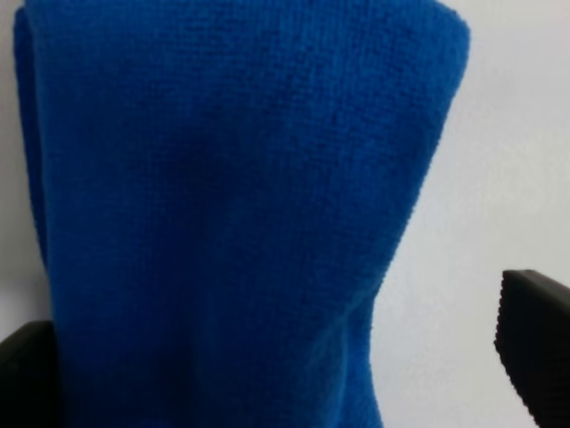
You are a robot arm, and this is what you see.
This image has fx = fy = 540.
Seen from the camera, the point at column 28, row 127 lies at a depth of 110 millimetres.
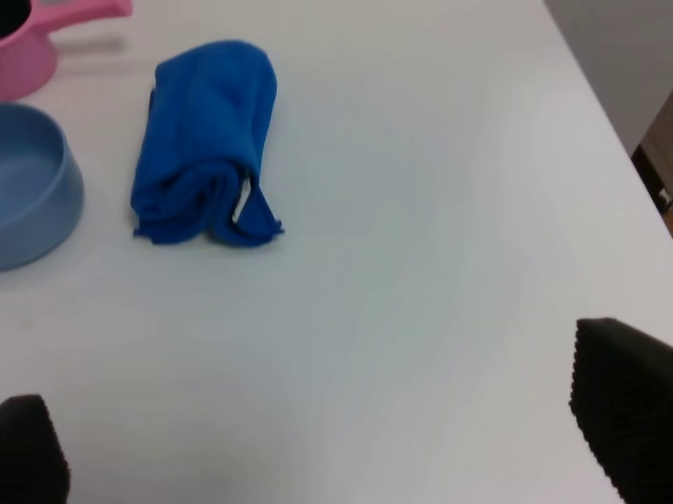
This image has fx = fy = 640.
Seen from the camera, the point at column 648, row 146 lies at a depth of 1306 millimetres.
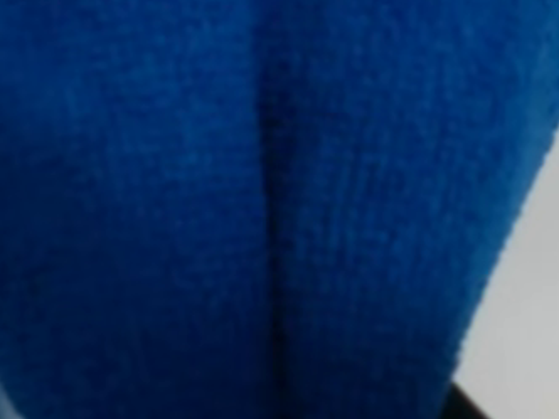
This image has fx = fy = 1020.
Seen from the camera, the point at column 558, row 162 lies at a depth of 265 millimetres.
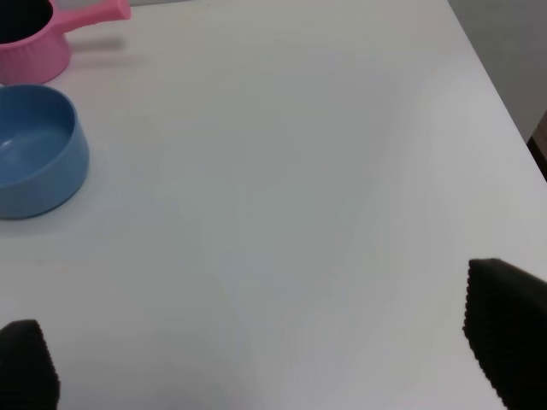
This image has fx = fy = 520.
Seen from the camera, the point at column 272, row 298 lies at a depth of 380 millimetres.
